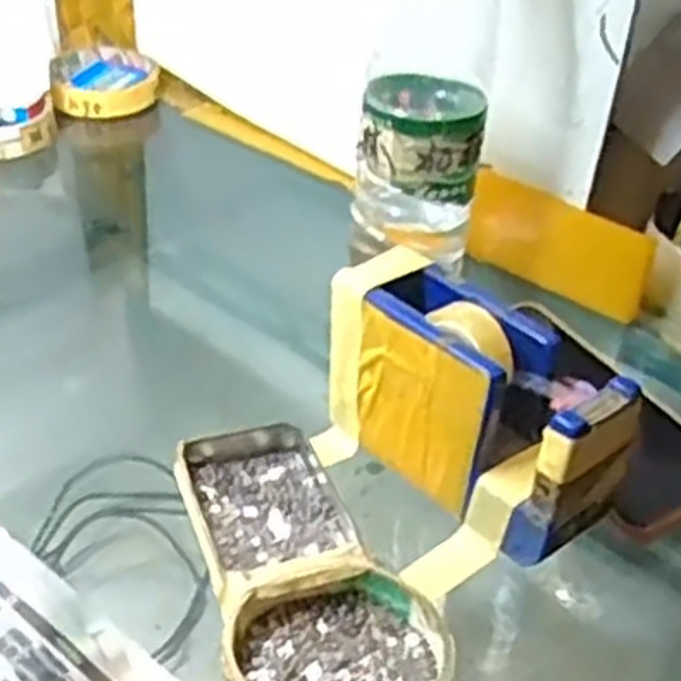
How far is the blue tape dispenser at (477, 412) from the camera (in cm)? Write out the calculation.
Edges: (331, 294), (613, 495)
Actual size ≈ 15.0 cm
Size in pixels = √((613 − 331)² + (495 − 294)²) = 346 px
Focal length ≈ 1020 px
Distance = focal length × actual size / size in pixels = 1020 × 15.0 / 346 = 44.2 cm
